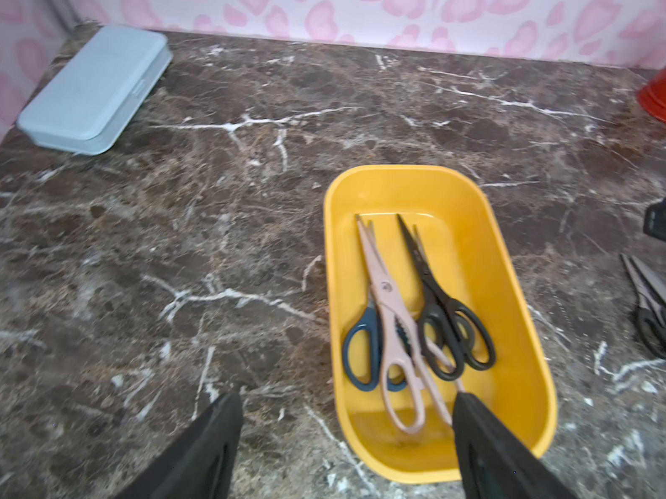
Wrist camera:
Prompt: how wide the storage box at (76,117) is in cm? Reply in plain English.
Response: The storage box at (76,117) is approximately 10.0 cm in width.

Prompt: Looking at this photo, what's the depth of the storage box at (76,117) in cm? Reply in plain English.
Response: The storage box at (76,117) has a depth from the camera of 31.4 cm.

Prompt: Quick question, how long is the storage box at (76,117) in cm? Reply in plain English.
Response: The true length of the storage box at (76,117), not its pixel size, is 19.8 cm.

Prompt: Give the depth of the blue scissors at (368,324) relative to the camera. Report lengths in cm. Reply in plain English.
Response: From where the picture was taken, the blue scissors at (368,324) is about 26.6 cm away.

